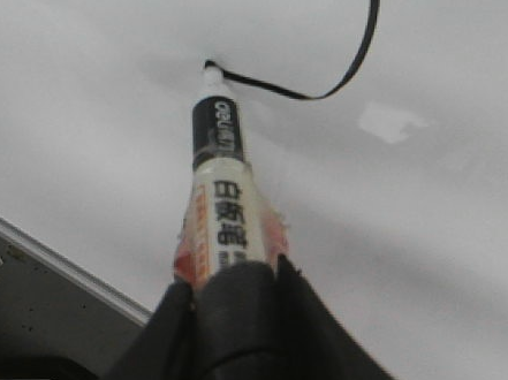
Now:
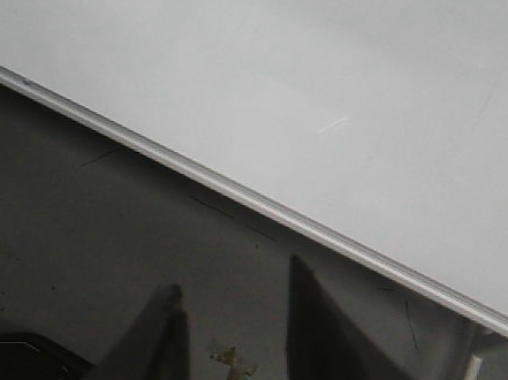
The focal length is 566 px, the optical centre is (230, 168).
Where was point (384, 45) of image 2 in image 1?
out of view
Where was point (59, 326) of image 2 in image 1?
[90, 350]
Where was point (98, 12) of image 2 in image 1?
[42, 141]
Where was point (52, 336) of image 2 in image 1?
[83, 361]
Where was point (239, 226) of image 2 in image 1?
hidden
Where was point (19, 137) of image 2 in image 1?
hidden
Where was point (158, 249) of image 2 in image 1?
hidden
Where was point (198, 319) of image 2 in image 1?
hidden
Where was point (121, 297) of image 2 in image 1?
hidden
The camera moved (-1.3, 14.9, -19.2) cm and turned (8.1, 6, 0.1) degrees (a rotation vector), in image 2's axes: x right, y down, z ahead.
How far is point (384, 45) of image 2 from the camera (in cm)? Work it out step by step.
In image 1: out of view, so can't triangulate
Depth ~ 37.3 cm
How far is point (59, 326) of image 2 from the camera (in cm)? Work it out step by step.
In image 1: (90, 350)
Lens distortion: small
Without the rotation = (90, 350) rotated by (-8.1, -6, -0.1) degrees = (15, 452)
Parallax in y = 452 - 326 = 126 px
Pixels from centre = 452 - 168 = 284 px
Depth = (focal length * move down - pixels from centre * move ahead) / parallax = (566 * 14.9 - 284 * (-19.2)) / 126 = (8433.4 - (-5452.8)) / 126 = 13886.2 / 126 = 110.2 cm
